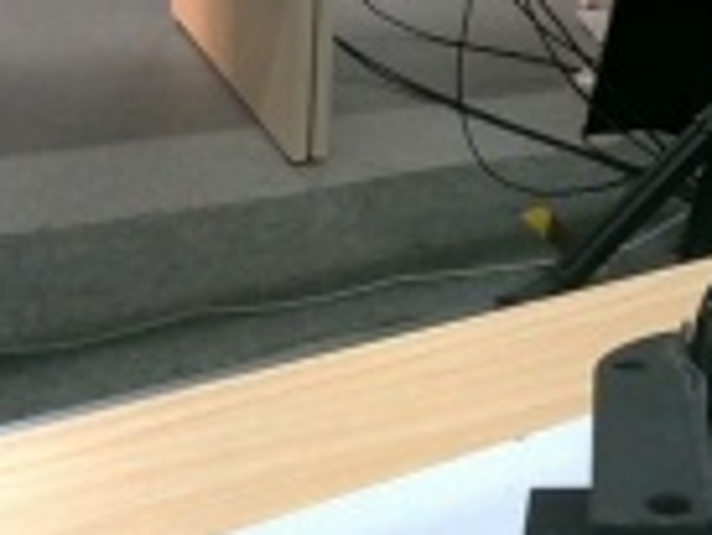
Prompt: For this photo, is the spot at pixel (454,309) or the spot at pixel (298,522) closer to the camera?
Response: The spot at pixel (298,522) is closest.

Prompt: For this photo, is the spot at pixel (226,153) or the spot at pixel (293,319) closer to the camera?
Response: The spot at pixel (293,319) is closest.

Prompt: How far is the spot at pixel (75,402) located from the spot at pixel (298,522) in meters?
Response: I get 1.09 meters.

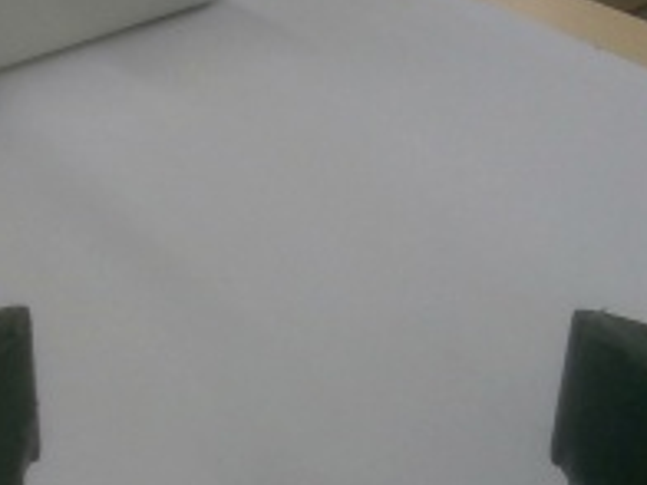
Prompt: For this photo, is the spot at pixel (599,189) or the spot at pixel (302,328) closer to the camera?
Response: The spot at pixel (302,328) is closest.

Prompt: How far is the spot at pixel (196,166) located from the spot at pixel (632,146) in meters?
Response: I get 0.19 meters.

